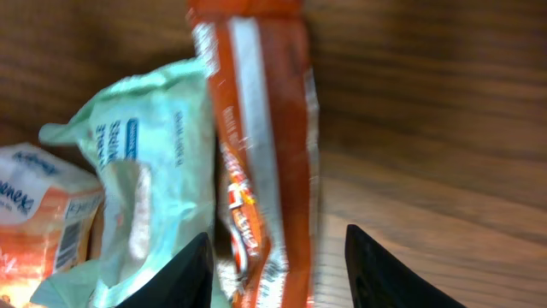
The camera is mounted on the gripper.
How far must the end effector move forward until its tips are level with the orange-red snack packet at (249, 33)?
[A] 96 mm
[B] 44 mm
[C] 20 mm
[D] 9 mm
B
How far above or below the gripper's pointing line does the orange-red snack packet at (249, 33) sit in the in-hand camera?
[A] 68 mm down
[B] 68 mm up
B
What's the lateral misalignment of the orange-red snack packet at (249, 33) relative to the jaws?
8 mm to the left.
